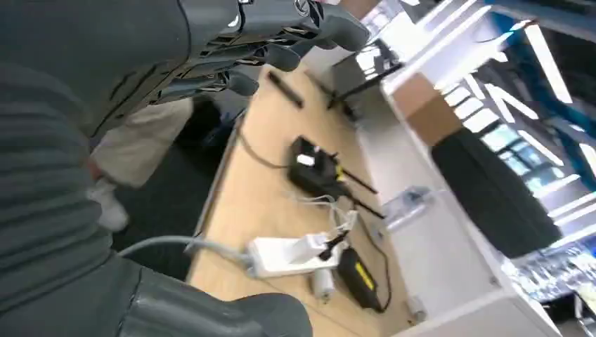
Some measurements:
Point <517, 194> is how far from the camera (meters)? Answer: 0.564
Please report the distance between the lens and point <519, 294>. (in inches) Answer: 18.6
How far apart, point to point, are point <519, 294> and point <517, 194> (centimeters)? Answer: 18.7
